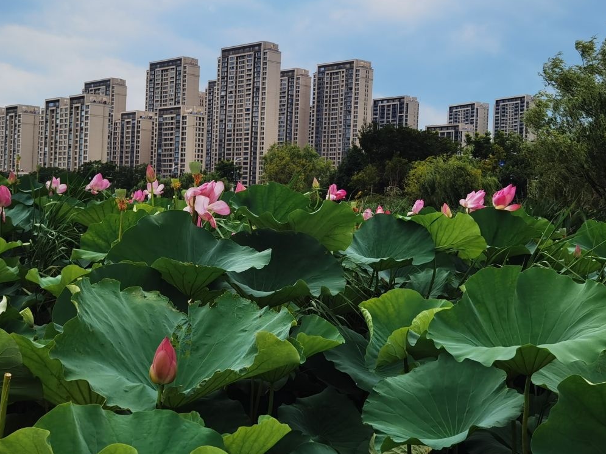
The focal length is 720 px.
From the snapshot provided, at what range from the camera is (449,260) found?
6.87 feet

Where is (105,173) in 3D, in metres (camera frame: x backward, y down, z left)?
(-39.66, -2.99, 10.92)

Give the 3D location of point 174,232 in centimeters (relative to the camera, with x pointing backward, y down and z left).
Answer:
(-163, 1, 29)

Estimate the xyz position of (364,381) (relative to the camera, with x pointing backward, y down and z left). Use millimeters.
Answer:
(-1306, 281, -112)

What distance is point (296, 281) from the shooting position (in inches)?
64.7

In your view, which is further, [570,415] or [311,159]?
[311,159]

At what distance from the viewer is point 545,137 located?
2233 cm

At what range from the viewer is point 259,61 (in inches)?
3135

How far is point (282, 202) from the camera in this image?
2.27 meters

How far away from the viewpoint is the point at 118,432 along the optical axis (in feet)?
2.62

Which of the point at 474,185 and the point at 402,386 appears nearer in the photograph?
the point at 402,386

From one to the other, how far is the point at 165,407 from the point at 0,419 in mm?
279

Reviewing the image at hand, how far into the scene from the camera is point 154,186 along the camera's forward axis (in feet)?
10.2

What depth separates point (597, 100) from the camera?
22551 millimetres

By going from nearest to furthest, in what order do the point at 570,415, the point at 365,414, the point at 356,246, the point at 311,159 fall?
the point at 570,415 < the point at 365,414 < the point at 356,246 < the point at 311,159

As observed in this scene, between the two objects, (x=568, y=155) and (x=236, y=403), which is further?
(x=568, y=155)

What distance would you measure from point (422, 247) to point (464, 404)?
0.70 meters

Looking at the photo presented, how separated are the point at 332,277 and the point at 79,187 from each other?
12.9 ft

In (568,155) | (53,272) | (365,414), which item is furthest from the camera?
(568,155)

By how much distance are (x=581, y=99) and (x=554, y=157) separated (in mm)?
2913

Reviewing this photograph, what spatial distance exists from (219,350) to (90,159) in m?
74.2

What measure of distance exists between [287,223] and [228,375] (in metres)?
0.85

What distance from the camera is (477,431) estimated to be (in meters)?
1.23
